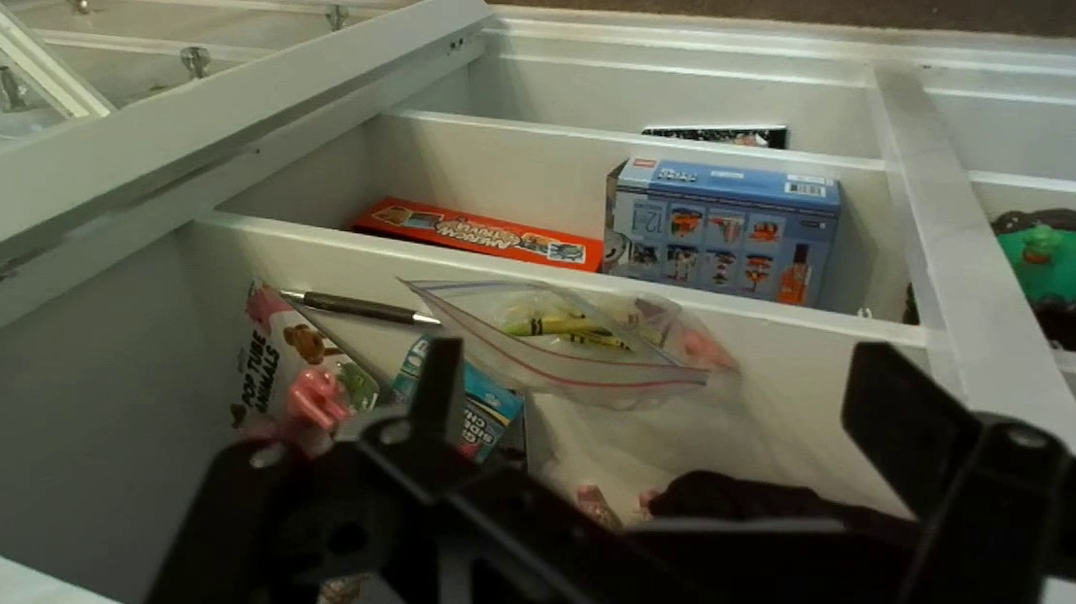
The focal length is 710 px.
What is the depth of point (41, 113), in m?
0.509
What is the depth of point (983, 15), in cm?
91.1
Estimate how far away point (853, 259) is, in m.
0.670
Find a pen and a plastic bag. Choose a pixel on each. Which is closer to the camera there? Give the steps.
Pen: pixel (332, 303), depth ~ 52.6 cm
Plastic bag: pixel (613, 352), depth ~ 44.2 cm
Depths: 44.2 < 52.6
Answer: plastic bag
